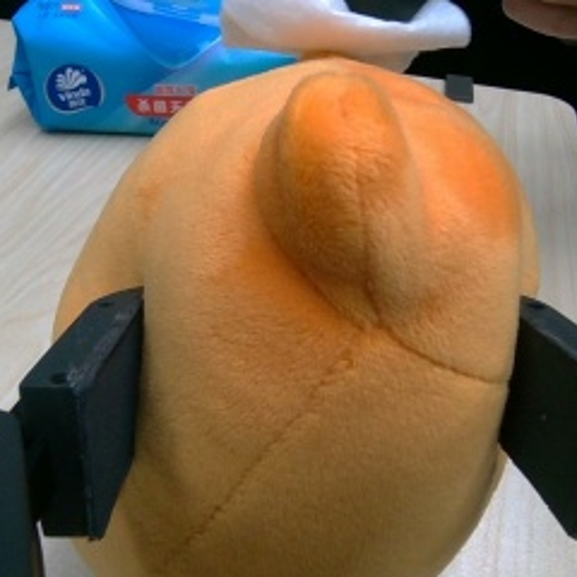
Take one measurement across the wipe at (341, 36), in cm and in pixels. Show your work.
Physical size ≈ 6.6 cm
Endpoints: (224, 36), (470, 36)
Size in pixels = 470 - 224 = 246 px
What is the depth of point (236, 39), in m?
0.136
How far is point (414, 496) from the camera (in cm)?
7.2
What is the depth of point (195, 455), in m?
0.074
